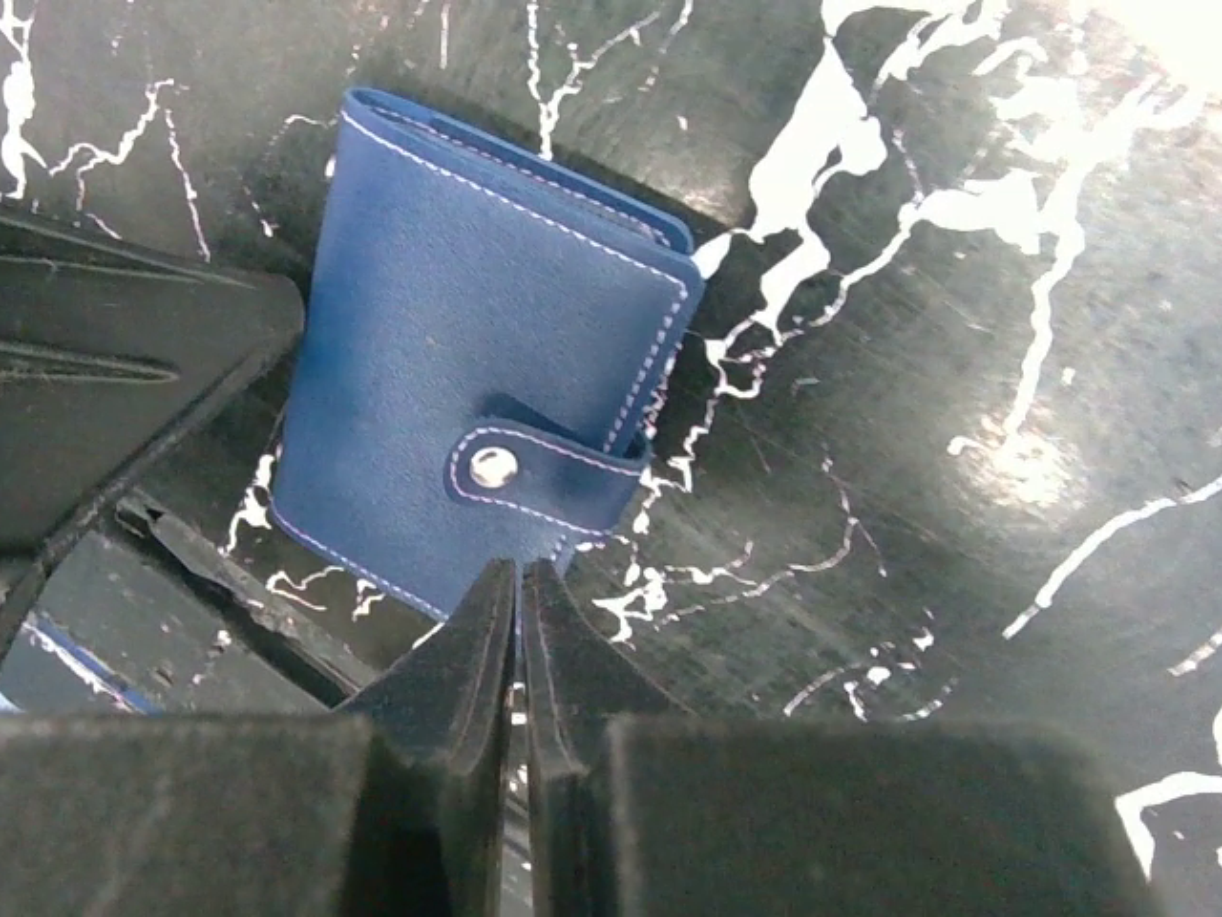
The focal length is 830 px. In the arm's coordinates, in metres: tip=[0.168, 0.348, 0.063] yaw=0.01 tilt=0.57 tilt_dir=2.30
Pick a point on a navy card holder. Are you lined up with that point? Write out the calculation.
Navy card holder: pixel (505, 281)
Where the gripper would land: (536, 499)
Error right in the image ≈ -0.007 m
Error up in the image ≈ 0.044 m
Image right, in the arm's axes = (cos(yaw), sin(yaw)) = (cos(0.01), sin(0.01)) = (1.000, 0.010)
Image up, in the arm's axes = (-sin(yaw), cos(yaw)) = (-0.010, 1.000)
Move = error right × image right + error up × image up = -0.007 × (1.000, 0.010) + 0.044 × (-0.010, 1.000) = (-0.007, 0.044) m
Goal = tip + move = (0.168, 0.348) + (-0.007, 0.044) = (0.161, 0.392) m
Distance to move = √((-0.007)² + 0.044²) = 0.045 m
Lined up (within 0.02 m)? 0.045 ≥ 0.02, so no
